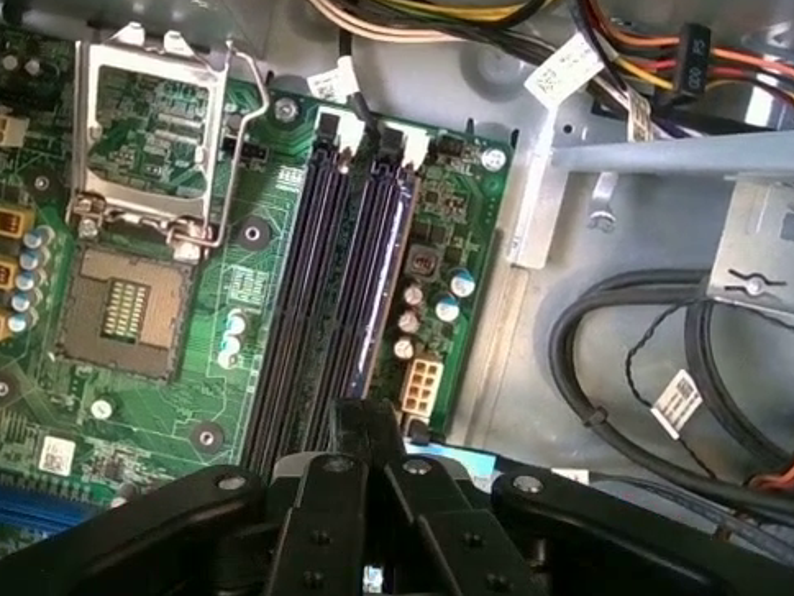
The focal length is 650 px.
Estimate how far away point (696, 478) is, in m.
0.21
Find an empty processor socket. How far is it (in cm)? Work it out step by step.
Pixel: (127, 302)
Opposite edges: (68, 300), (183, 324)
Size in the image = √((183 - 68)² + (324 - 300)²) = 117 px
True size ≈ 4.1 cm
Depth = focal length × true size / size in the image = 650 × 4.1 / 117 = 22.8 cm
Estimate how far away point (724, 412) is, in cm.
20.4
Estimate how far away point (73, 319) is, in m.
0.23
